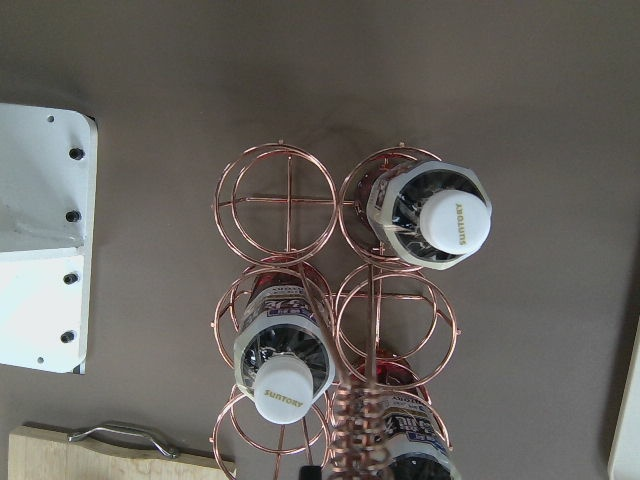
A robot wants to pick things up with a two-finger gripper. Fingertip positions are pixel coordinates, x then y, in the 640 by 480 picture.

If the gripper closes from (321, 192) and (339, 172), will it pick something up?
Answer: Yes

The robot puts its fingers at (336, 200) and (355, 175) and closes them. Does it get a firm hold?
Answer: No

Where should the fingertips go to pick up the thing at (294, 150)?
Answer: [[302, 172], [322, 147]]

